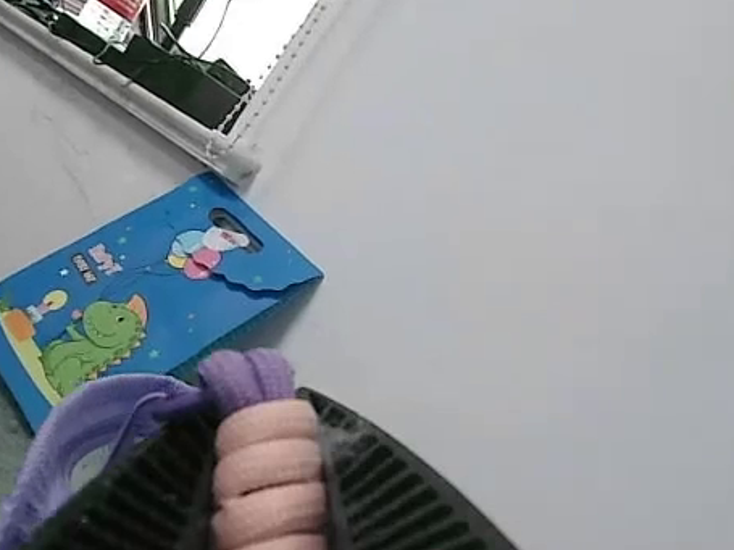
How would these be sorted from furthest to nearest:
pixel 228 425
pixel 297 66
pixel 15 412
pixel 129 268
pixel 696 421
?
pixel 297 66
pixel 129 268
pixel 15 412
pixel 696 421
pixel 228 425

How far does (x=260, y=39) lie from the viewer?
3.164ft

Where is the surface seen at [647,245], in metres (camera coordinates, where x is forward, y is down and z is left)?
(0.526, -0.021, -0.198)

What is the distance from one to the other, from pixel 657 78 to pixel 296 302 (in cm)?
34.2

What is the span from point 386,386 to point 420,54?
30.4 cm

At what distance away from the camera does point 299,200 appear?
675 mm

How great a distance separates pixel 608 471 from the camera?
0.49 m

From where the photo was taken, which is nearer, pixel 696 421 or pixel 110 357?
pixel 696 421

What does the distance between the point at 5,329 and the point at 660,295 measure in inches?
20.15

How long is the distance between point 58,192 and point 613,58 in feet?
1.99

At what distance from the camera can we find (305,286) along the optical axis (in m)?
0.63

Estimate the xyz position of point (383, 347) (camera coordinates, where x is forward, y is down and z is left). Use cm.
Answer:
(59.4, 5.9, -1.3)

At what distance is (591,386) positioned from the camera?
515 mm

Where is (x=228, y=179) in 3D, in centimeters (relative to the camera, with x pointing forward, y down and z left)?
(71.1, -9.4, 13.7)

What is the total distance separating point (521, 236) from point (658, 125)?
0.417 ft

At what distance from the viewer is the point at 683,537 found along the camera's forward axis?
0.46m

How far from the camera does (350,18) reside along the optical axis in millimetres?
714

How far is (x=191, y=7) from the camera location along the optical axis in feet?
3.22

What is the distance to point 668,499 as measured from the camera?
47.4 cm

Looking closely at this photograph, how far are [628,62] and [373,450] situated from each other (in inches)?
21.41

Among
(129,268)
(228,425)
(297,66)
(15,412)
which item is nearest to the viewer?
(228,425)

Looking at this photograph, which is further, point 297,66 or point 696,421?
point 297,66
